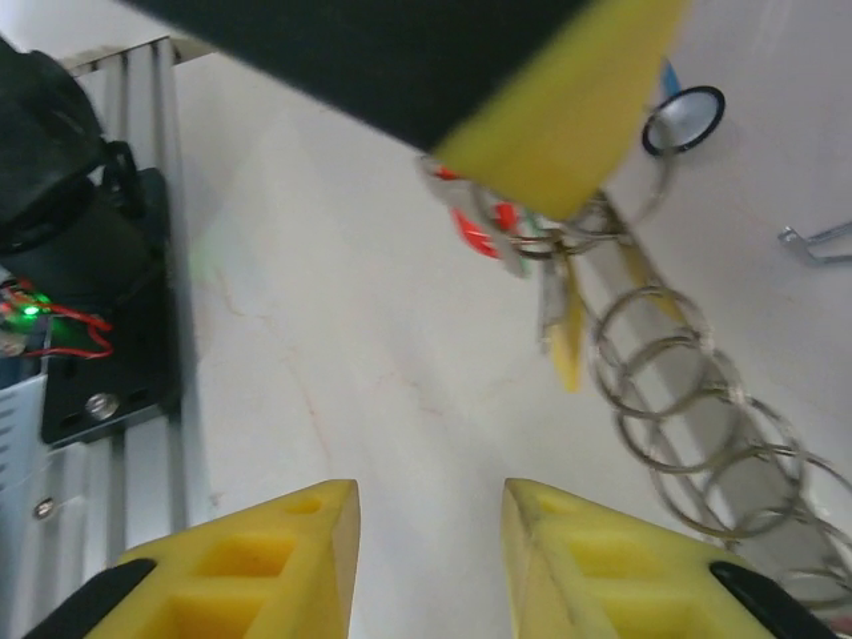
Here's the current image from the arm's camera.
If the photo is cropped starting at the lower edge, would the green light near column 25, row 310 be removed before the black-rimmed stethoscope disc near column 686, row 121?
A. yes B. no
A
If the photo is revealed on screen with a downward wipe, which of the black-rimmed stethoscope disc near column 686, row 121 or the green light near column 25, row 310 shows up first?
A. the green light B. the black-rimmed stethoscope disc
B
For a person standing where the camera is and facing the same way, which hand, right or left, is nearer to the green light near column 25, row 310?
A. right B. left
B
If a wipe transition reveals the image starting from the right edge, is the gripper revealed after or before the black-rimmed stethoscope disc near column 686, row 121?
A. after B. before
A
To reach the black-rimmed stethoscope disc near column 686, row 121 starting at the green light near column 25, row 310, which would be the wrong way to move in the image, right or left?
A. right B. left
B
